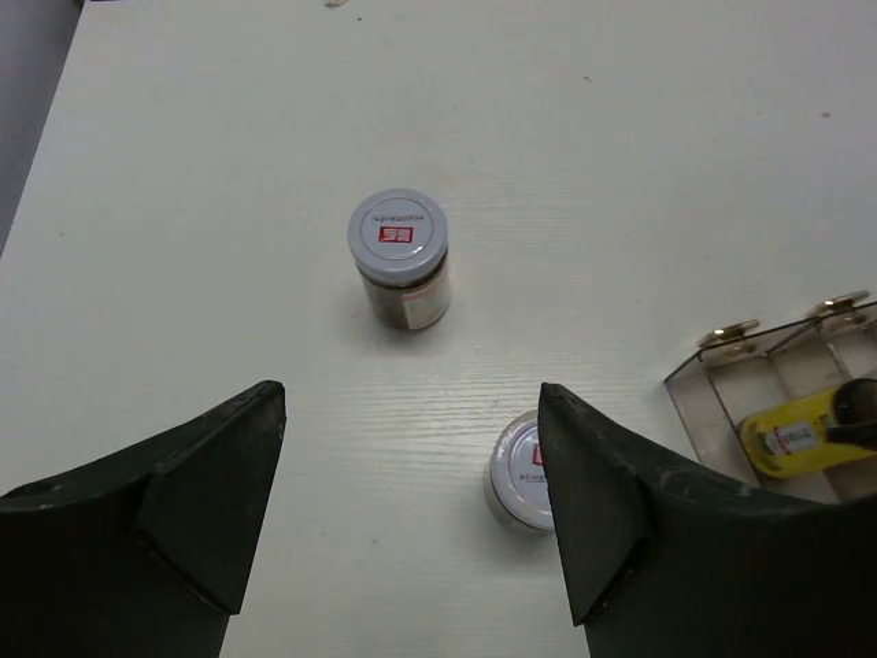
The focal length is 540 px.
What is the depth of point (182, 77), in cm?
51.5
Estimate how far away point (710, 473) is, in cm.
8.5
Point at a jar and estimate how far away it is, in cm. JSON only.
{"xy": [398, 232], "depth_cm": 32.7}
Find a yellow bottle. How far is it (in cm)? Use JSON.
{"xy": [820, 431], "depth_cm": 28.0}
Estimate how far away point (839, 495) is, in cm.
34.9
